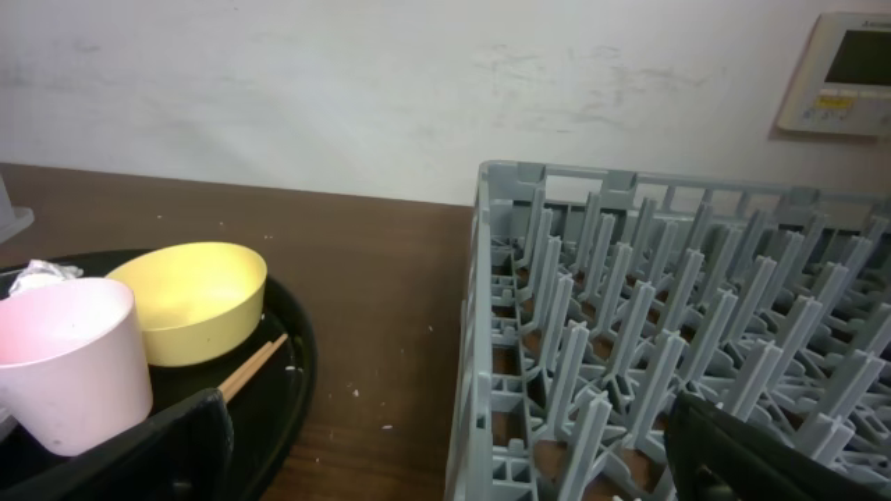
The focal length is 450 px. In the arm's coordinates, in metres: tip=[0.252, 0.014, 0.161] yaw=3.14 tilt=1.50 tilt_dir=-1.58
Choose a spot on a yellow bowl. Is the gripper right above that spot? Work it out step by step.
Yellow bowl: at (195, 301)
Going straight down, the gripper lands: below the image
Gap right in the image ≈ -0.209 m
Gap up in the image ≈ 0.257 m
Image right, in the arm's axes = (cos(yaw), sin(yaw)) = (cos(3.14), sin(3.14)) = (-1.000, 0.002)
Image up, in the arm's axes = (-sin(yaw), cos(yaw)) = (-0.002, -1.000)
Move = gap right × image right + gap up × image up = -0.209 × (-1.000, 0.002) + 0.257 × (-0.002, -1.000) = (0.208, -0.257) m
Goal = tip + move = (0.252, 0.014) + (0.208, -0.257) = (0.460, -0.243) m
Distance to move = √(0.208² + (-0.257)²) = 0.331 m
Lined up (within 0.02 m)? 0.331 ≥ 0.02, so no
